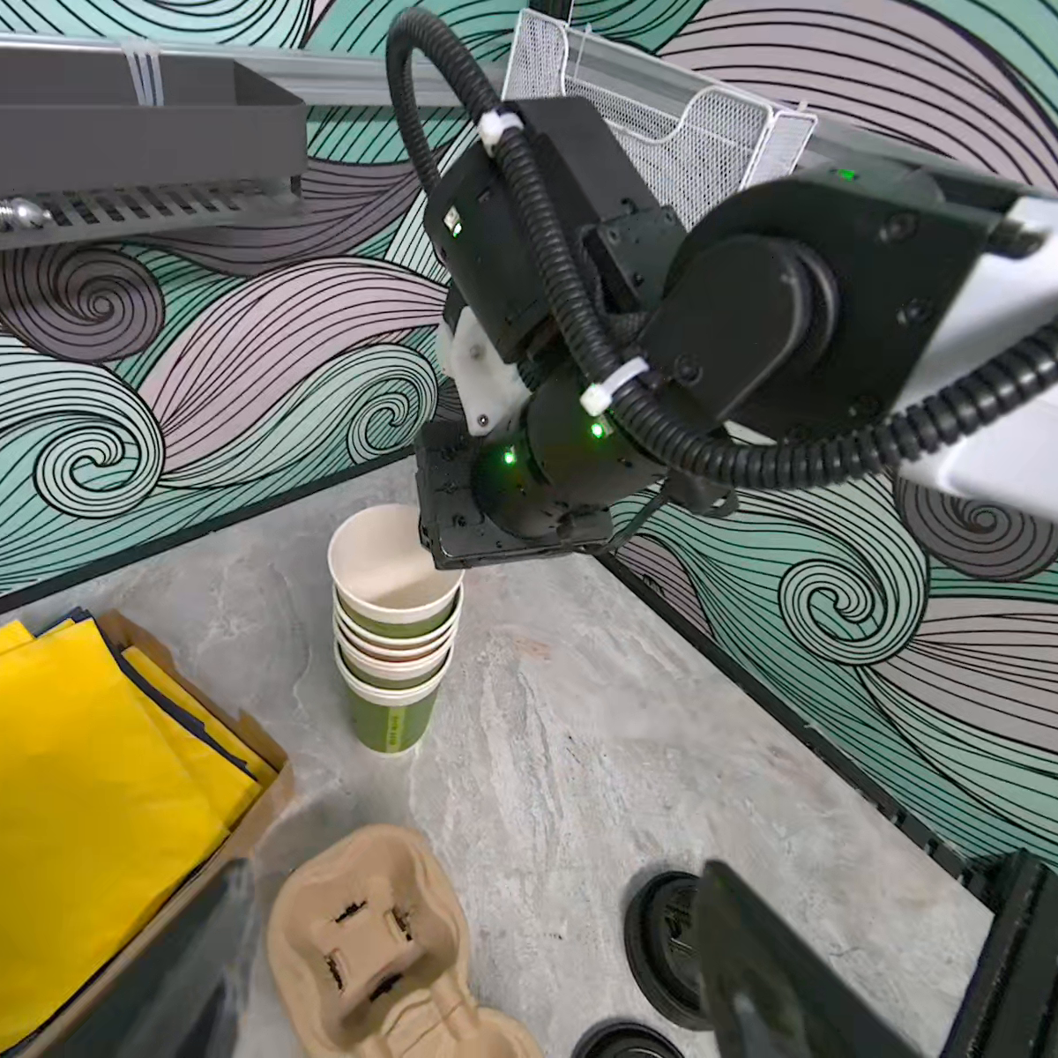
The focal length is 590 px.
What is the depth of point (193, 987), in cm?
7.0
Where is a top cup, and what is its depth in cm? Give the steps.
Position in the image: (396, 592)
Endpoints: (349, 517), (431, 630)
Apparent span = √((431 − 349)² + (630 − 517)²) = 140 px
Real span ≈ 8.9 cm
Distance = focal length × real span / apparent span = 590 × 8.9 / 140 = 37.5 cm
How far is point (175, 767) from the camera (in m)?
0.43
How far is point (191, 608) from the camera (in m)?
0.57
